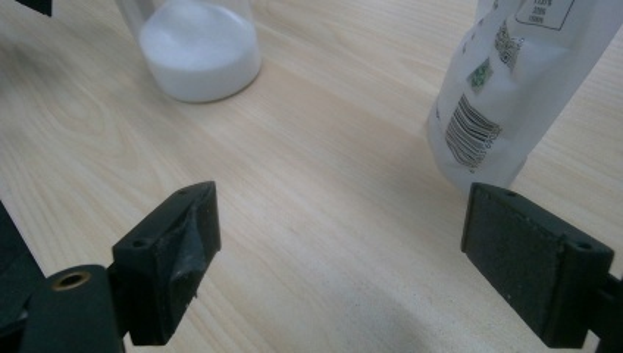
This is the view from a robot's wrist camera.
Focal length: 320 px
Which is closest to the camera between the point at (166, 247) and the jar at (197, 47)? the point at (166, 247)
Looking at this photo, what's the depth of the pouch at (515, 88)? [cm] No need to be exact. approx. 12 cm
which one closer to camera, the point at (494, 119) or the point at (584, 116)? the point at (494, 119)
What's the camera's distance to the point at (74, 115)? [cm] No need to be exact. approx. 22 cm
I need to know: is the point at (620, 244) over 10 cm from the camera? yes
How far are the point at (74, 115) and the pouch at (515, 88) from each other? [cm] No need to be exact. approx. 27 cm
I'd like the distance from the camera to the point at (579, 269). [cm] No need to be exact. approx. 6 cm
